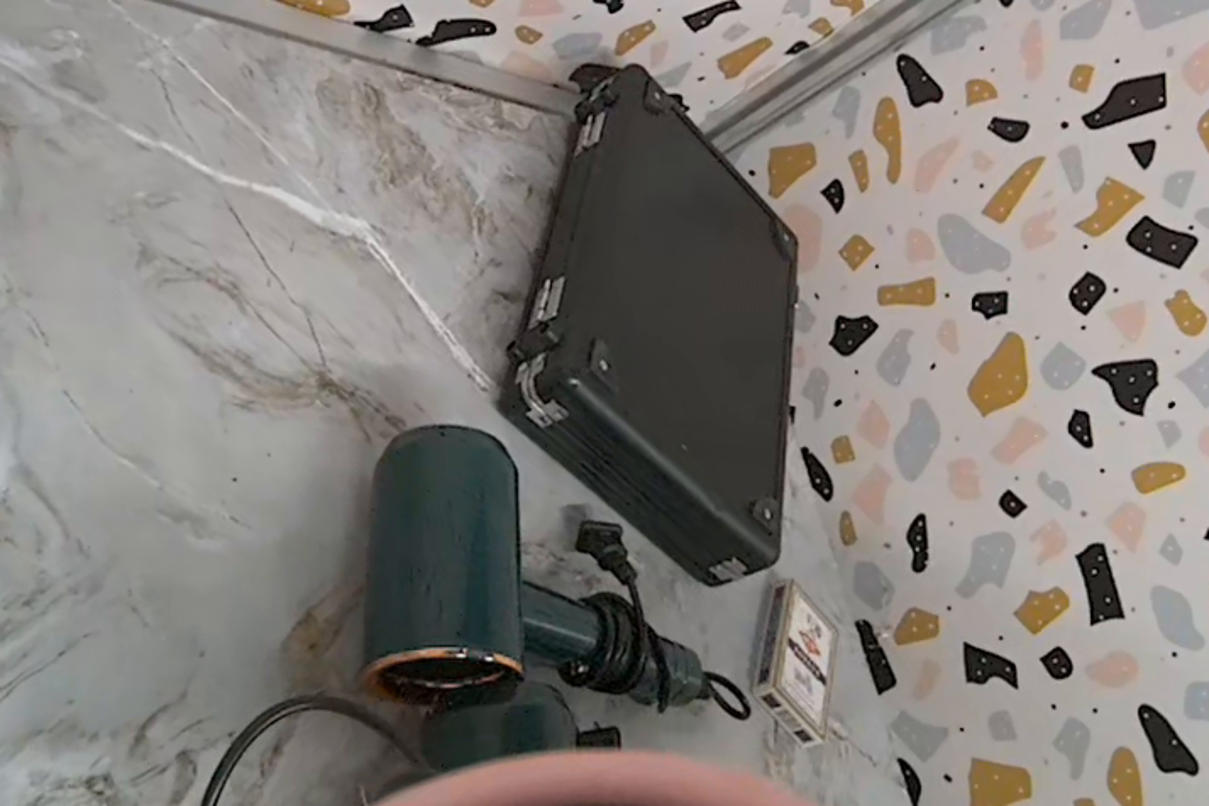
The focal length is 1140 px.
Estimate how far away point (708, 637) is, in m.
0.740
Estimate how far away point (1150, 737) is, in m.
0.806
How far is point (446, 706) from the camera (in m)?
0.524
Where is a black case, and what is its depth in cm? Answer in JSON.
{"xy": [651, 351], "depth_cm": 69.4}
